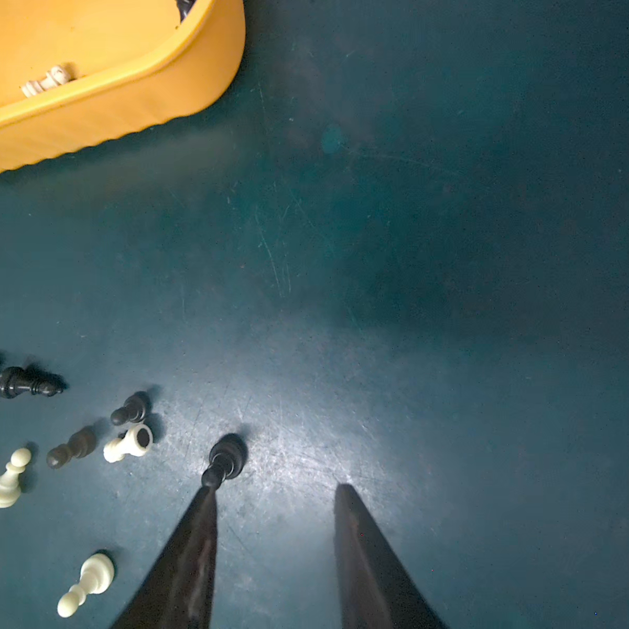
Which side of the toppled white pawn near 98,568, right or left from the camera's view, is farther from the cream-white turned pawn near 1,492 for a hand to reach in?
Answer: right
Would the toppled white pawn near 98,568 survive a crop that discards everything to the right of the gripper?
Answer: yes
